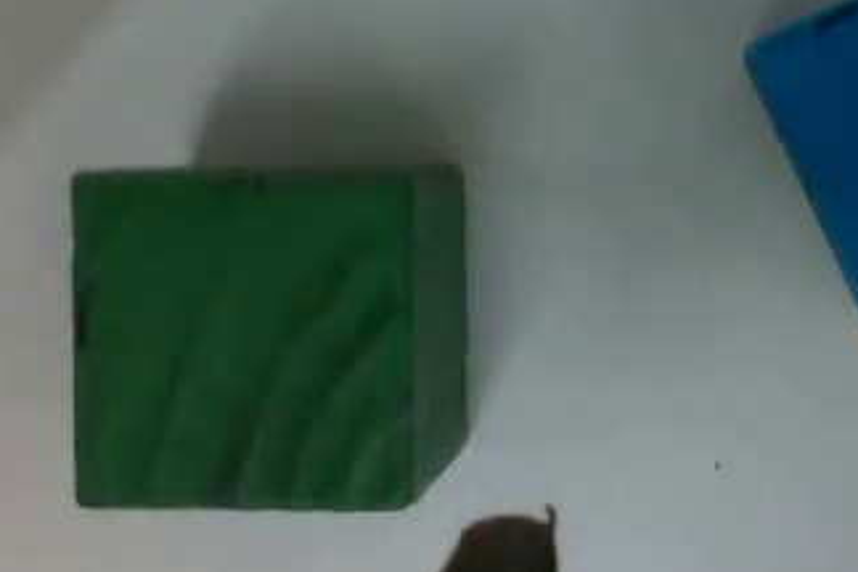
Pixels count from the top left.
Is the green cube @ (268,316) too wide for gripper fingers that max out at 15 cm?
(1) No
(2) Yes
1
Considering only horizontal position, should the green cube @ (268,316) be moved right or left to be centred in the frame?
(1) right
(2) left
1
